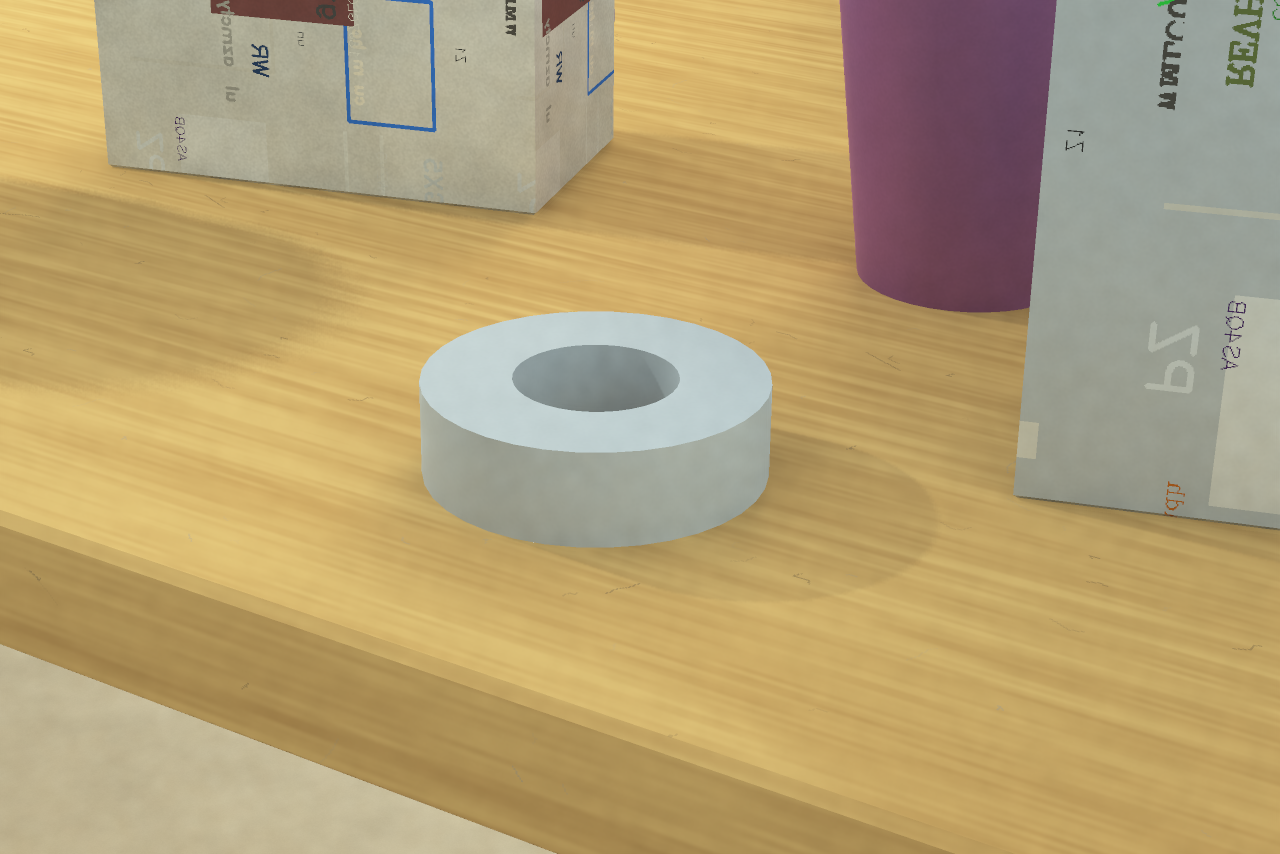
- What's the length of the vector from the point at (843, 135) to the point at (1100, 565)? I need it in mm. A rough figure will do. Return JSON.
- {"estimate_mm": 252}
- How much further from the lens than the point at (1202, 128) is the point at (843, 135)? I need it in mm. A rough figure will do. Return JSON.
- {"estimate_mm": 242}
- The point at (1091, 316) is how far from the camera? I need it in mm. A rough figure will do. Return JSON.
- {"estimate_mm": 425}
- Does the point at (1100, 565) appear deeper in the image than the point at (460, 137)? Return JSON.
- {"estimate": false}
- From the camera, how far is the point at (456, 381)? I need it in mm. A rough figure will do. Return JSON.
- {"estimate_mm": 444}
- Give me the depth of the point at (664, 327). I need it in mm. A rough figure will do. Return JSON.
- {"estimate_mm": 469}
- Can you estimate how far the point at (664, 327) is from the point at (460, 137)? I need it in mm. A rough figure will do. Return JSON.
- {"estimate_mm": 133}
- how far is it the point at (1202, 128) to the point at (1091, 316)
I need it in mm. A rough figure will do. Return JSON.
- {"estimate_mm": 40}
